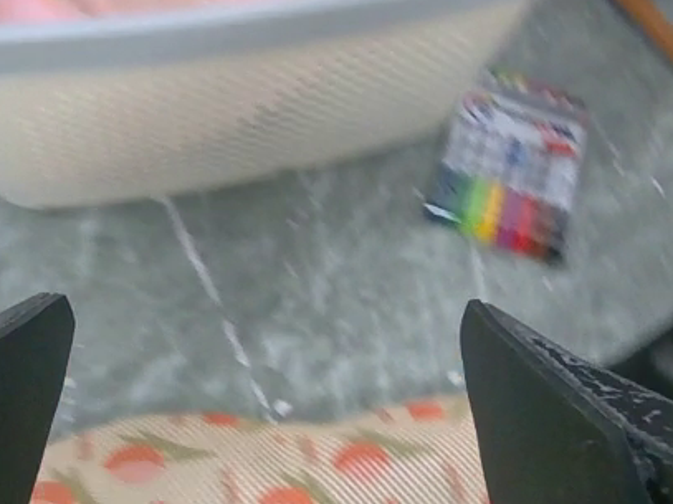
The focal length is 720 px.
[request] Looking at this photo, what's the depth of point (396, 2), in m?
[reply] Roughly 0.327 m.
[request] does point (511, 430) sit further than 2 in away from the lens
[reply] Yes
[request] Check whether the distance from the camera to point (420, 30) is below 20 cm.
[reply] No
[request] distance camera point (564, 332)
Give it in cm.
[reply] 48.9 cm or so.
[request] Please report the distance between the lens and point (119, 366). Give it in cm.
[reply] Depth: 42.7 cm.
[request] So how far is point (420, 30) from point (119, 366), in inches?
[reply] About 10.2 in, straight-line.
